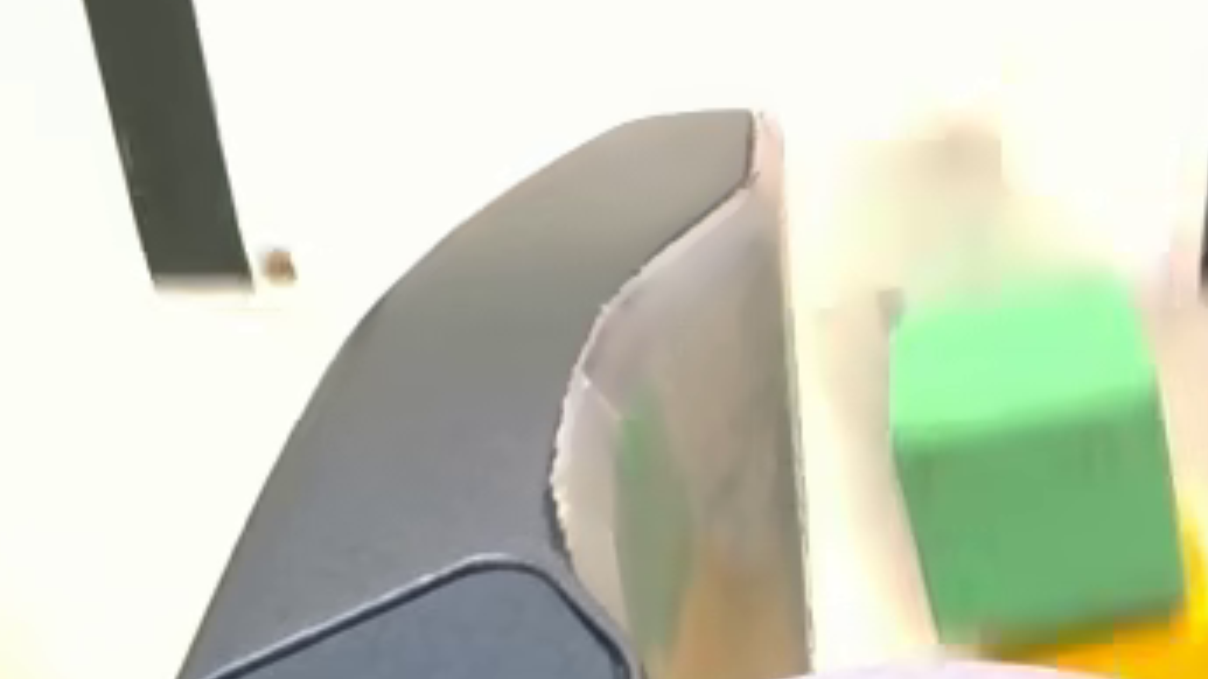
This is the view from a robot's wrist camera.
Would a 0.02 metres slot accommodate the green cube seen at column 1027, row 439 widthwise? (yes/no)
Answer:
no
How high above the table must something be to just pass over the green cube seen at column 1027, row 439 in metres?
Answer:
It reaches 0.041 metres.
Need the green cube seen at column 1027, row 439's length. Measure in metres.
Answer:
Roughly 0.056 metres.
